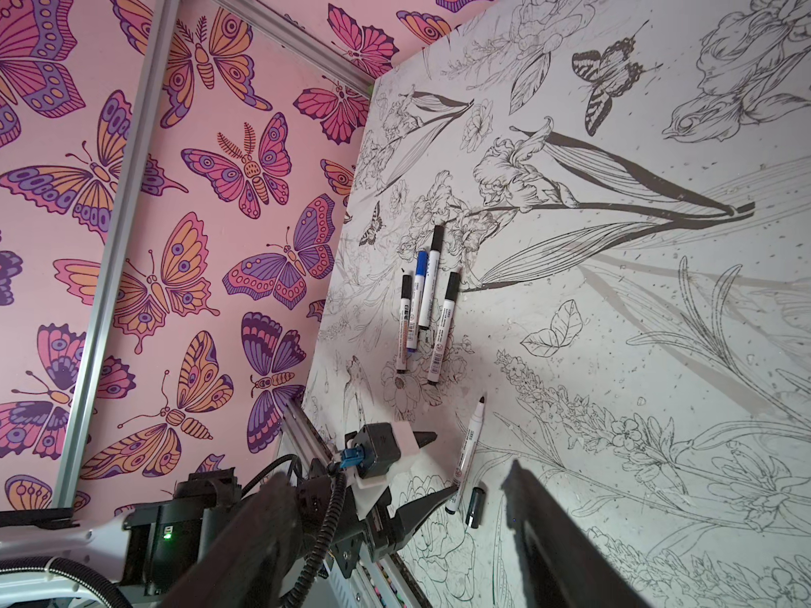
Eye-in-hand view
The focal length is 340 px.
Query: To get my fingers lined up with the black pen cap at 439,229, which way and how far do I move sideways?
1) left: 6.3 cm 2) right: 6.3 cm
Result: 2)
Query: How far forward, along the gripper's axis, is the black pen cap at 439,229 from the tips of the jaws?
1) 10.1 cm 2) 5.0 cm 3) 20.1 cm 4) 40.2 cm
Result: 4)
